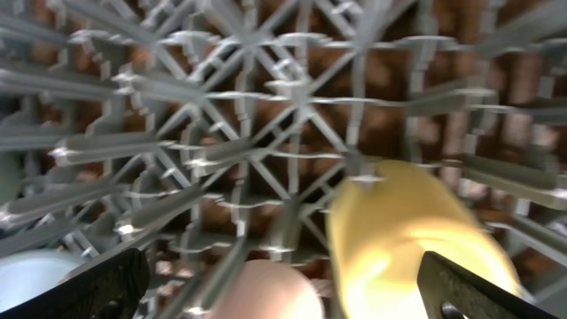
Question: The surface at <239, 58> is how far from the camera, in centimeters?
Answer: roughly 19.9 centimeters

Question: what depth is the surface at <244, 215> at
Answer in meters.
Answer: roughly 0.203 meters

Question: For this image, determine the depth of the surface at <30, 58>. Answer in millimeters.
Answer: roughly 224 millimeters

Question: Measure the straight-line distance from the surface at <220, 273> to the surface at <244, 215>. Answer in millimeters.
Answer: roughly 45 millimeters

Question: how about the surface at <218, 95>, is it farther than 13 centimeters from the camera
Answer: yep

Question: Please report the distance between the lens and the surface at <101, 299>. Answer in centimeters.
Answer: roughly 7.2 centimeters

